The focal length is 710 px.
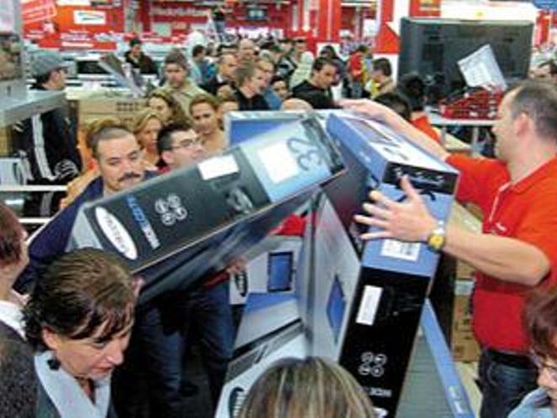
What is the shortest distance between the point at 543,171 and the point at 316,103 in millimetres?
3880

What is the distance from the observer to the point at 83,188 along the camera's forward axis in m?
3.06

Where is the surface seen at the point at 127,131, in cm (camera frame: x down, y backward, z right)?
(-33, -309, -65)

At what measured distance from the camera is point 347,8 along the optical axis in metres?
29.9

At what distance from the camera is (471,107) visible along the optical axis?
20.1 ft

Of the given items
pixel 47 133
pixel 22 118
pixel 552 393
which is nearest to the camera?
pixel 552 393

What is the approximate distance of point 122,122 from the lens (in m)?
3.61

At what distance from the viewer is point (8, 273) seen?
1.92m

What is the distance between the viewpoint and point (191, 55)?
1291 centimetres

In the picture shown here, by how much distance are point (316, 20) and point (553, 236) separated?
859 inches

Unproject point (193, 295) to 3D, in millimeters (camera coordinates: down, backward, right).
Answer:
(379, -3132, -370)

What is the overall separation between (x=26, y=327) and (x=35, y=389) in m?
0.66

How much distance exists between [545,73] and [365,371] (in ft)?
26.2

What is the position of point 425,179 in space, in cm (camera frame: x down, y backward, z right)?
(-6, -154, 32)

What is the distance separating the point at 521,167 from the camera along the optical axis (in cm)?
227

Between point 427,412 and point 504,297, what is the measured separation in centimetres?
46

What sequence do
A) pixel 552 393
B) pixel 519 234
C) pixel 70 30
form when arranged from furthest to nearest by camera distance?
pixel 70 30, pixel 519 234, pixel 552 393

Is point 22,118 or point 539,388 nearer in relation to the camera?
point 539,388

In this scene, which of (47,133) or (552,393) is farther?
(47,133)

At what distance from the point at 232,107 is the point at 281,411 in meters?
3.74

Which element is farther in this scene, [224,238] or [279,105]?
[279,105]

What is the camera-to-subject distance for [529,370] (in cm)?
229

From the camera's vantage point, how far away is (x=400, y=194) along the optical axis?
1546mm
